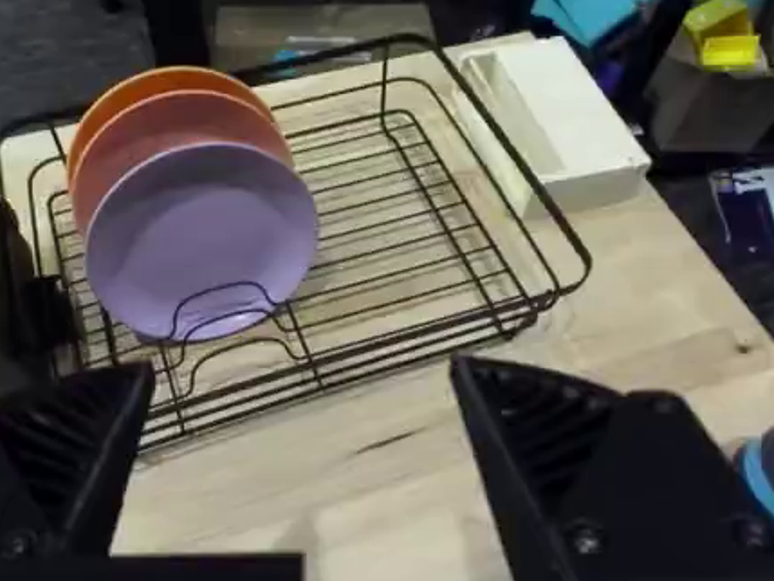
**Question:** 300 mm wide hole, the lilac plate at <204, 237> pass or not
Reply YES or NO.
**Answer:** YES.

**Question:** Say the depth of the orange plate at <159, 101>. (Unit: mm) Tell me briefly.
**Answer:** Maybe 459 mm.

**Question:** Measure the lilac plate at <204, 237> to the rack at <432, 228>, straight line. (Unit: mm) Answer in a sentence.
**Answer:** They're about 225 mm apart.

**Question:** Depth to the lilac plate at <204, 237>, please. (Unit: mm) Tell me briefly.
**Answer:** About 504 mm.

